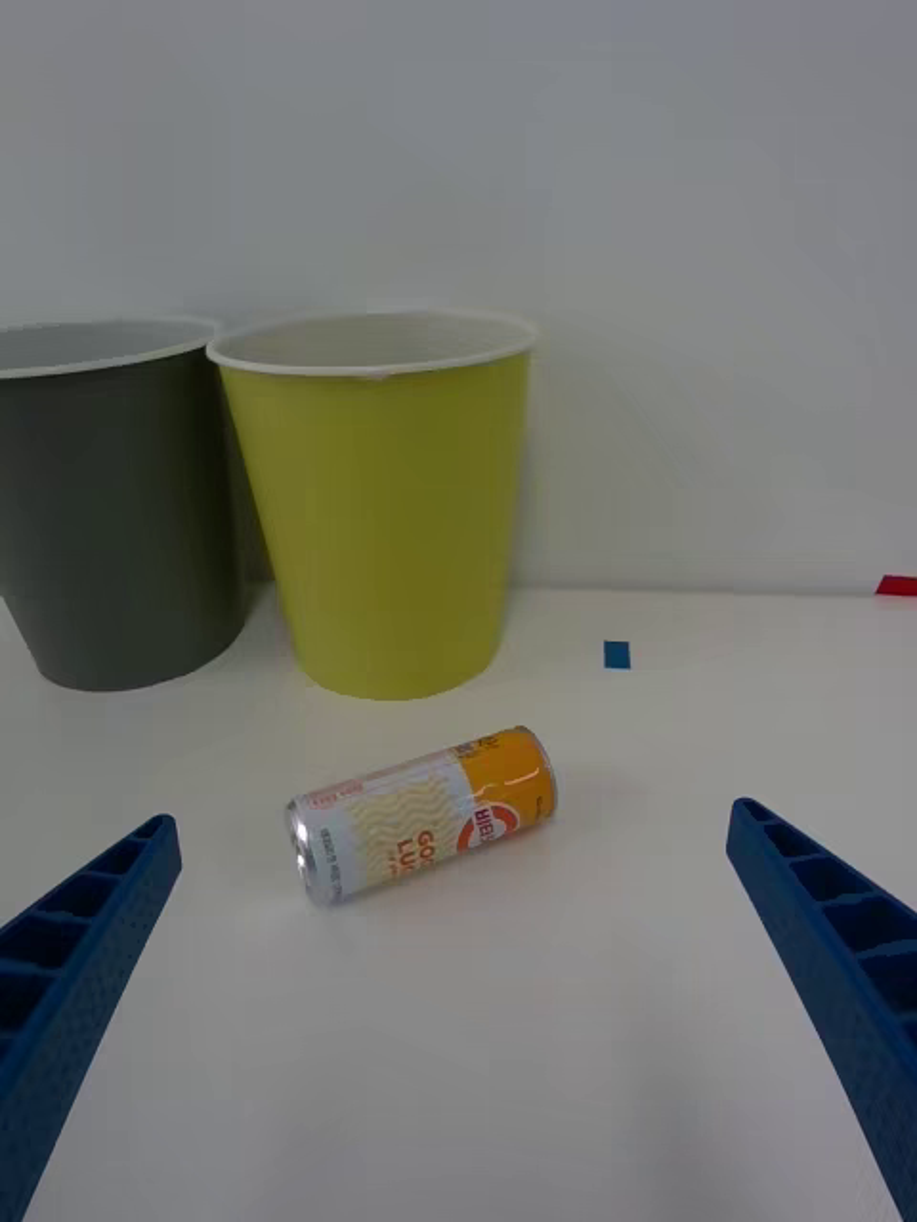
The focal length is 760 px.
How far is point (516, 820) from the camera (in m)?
0.39
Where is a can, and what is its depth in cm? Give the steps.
Location: (348, 837)
Opposite edges: (297, 856), (550, 771)
Size in the image = √((550 - 297)² + (856 - 771)²) = 267 px
True size ≈ 13.3 cm
Distance from the camera = focal length · true size / size in the image = 760 · 13.3 / 267 = 37.9 cm
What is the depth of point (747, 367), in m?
0.56
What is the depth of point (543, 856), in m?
0.40
